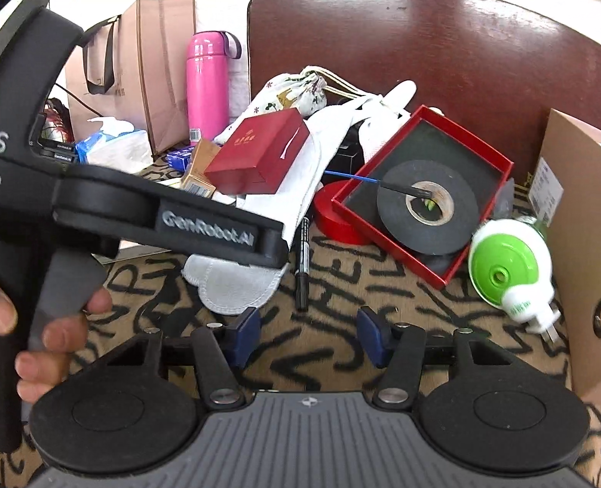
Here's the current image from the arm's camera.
| Distance (the surface at x=407, y=149, the surface at x=533, y=251) | 13.6 centimetres. |
| Distance (the surface at x=312, y=308, the surface at x=514, y=406) | 13.4 centimetres. |
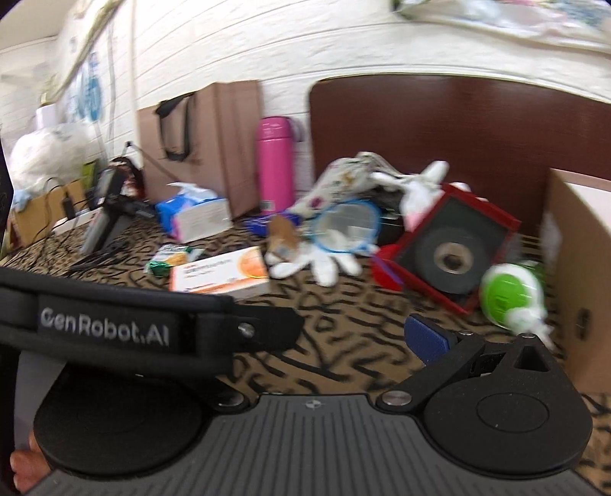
| Distance (the surface at x=372, y=123, the surface at x=520, y=55) | 27.1 centimetres. |
| Distance (the surface at x=247, y=374, the surface at x=186, y=272) | 16.2 centimetres. |
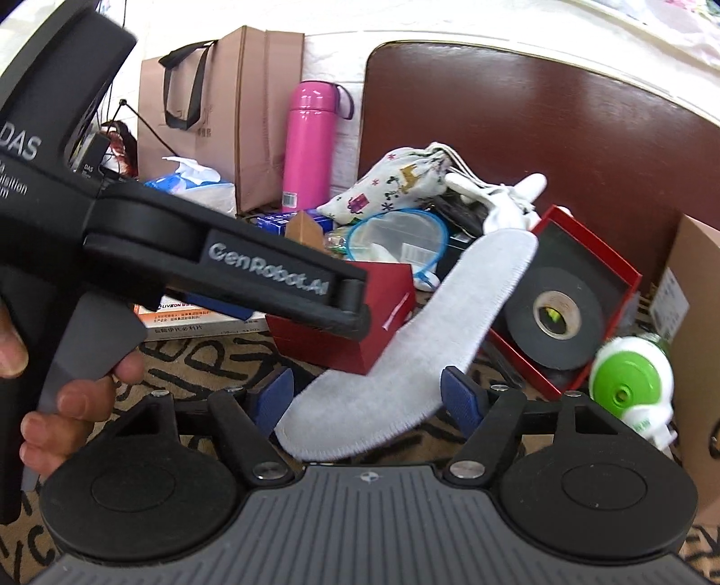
| Distance (the surface at x=219, y=552, the surface at x=242, y=198) | 43.3 centimetres. |
| Distance (the surface at x=330, y=393, the surface at x=640, y=171) | 35.7 centimetres. |
